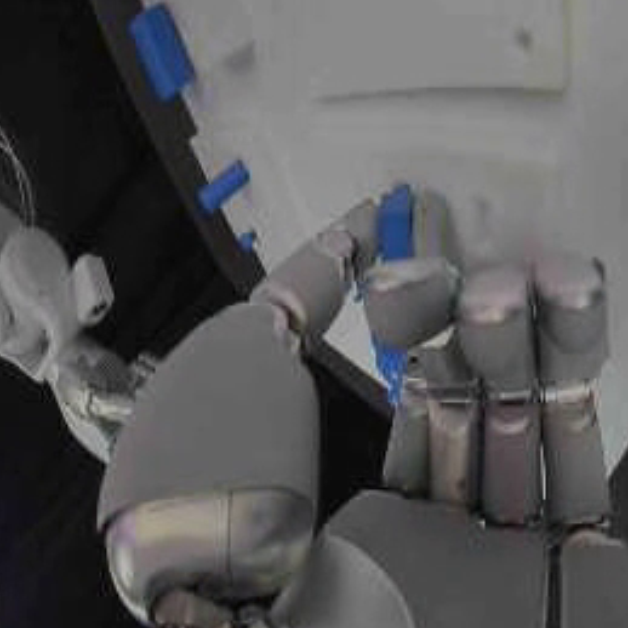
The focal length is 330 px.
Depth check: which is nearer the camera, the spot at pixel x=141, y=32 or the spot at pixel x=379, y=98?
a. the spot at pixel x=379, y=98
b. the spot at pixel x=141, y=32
a
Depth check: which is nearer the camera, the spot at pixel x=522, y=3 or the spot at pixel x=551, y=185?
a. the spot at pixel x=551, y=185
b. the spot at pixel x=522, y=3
b
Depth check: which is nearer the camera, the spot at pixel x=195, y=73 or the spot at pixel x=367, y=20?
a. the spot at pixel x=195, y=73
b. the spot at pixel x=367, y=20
b
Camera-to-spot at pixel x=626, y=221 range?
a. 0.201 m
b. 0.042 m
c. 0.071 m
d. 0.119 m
c
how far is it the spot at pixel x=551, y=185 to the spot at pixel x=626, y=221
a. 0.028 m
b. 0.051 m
a
